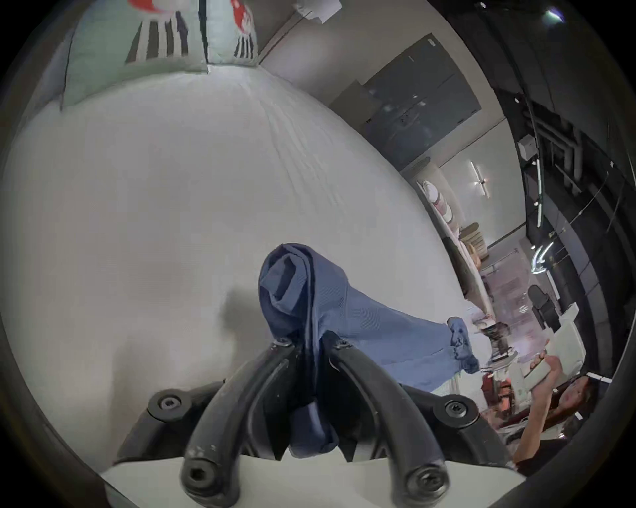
| camera range gap the spot at pixel <332, 162> over the spot at pixel <391, 298> | 14 cm |
| camera-to-spot at pixel <409, 287> distance | 38 cm |
| estimated depth of the spot at pixel <431, 128> | 215 cm |
| depth to the spot at pixel <456, 119> | 192 cm |
| the spot at pixel <450, 159> camera range | 247 cm |
| depth of the spot at pixel <457, 234> | 307 cm |
| the spot at pixel <332, 162>–the spot at pixel <391, 298> distance | 35 cm |
| the spot at pixel <409, 287> / the spot at pixel <450, 159> distance | 341 cm |
